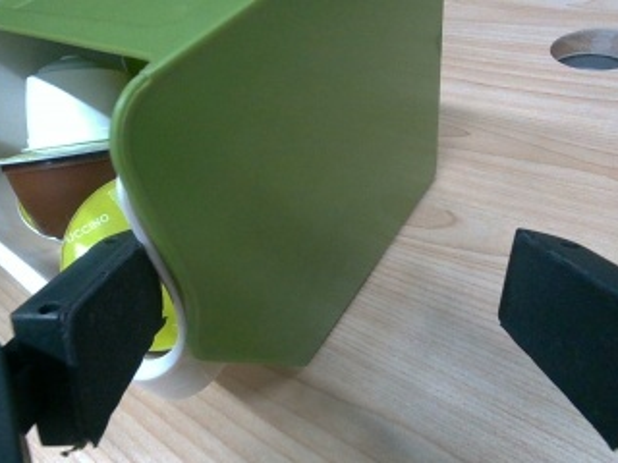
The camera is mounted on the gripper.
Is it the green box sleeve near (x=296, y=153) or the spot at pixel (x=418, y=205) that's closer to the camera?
the green box sleeve near (x=296, y=153)
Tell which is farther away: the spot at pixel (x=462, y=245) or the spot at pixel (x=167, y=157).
the spot at pixel (x=462, y=245)
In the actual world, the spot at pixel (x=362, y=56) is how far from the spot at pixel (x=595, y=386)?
100 mm
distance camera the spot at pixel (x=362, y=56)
125 mm
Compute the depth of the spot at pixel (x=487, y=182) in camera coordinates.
210 mm
